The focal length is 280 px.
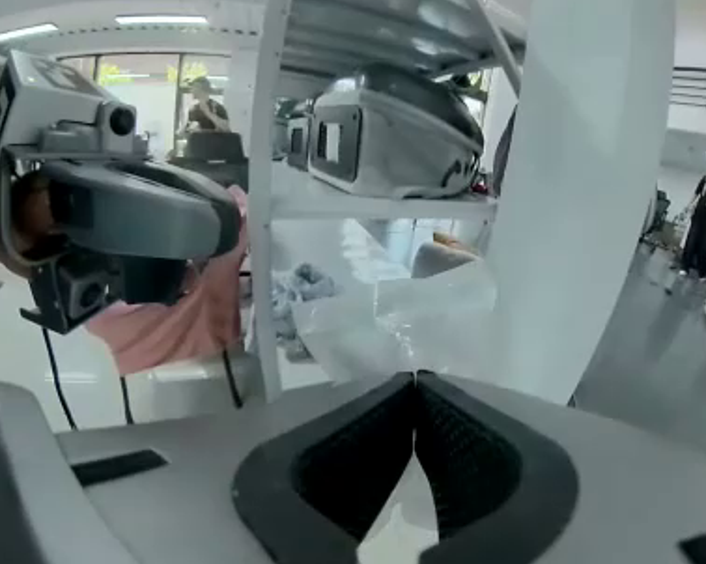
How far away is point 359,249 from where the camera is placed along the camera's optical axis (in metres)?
1.396

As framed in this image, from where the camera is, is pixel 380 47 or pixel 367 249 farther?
pixel 367 249

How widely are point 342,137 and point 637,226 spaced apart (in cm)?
61.8

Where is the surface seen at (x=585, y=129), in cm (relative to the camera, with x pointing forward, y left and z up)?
(28.6, -34.1, 22.0)

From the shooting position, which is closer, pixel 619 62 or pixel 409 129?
pixel 619 62

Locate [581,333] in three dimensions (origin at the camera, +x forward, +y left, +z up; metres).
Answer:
(0.443, -0.437, -0.121)

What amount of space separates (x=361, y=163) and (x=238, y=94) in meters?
4.861

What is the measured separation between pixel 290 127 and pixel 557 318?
3.065 ft

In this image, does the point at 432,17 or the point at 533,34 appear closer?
the point at 533,34

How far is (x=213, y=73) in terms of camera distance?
379.4 cm

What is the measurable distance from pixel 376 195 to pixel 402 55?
603 mm

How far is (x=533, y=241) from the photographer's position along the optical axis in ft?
1.400

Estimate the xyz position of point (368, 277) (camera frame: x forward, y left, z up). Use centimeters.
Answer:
(113.9, -6.2, 1.7)

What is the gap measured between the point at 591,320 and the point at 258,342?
2.053 ft

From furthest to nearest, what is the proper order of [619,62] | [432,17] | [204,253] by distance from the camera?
[432,17]
[619,62]
[204,253]

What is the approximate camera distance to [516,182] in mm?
434

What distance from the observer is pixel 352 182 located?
0.497 meters

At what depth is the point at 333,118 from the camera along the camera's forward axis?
1.695ft

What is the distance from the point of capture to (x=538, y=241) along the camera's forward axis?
0.416 meters

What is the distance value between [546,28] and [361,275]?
997mm

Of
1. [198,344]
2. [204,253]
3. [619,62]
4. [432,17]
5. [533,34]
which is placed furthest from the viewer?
[198,344]

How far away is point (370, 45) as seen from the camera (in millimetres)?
673

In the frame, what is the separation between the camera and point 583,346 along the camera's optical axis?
47.8 cm
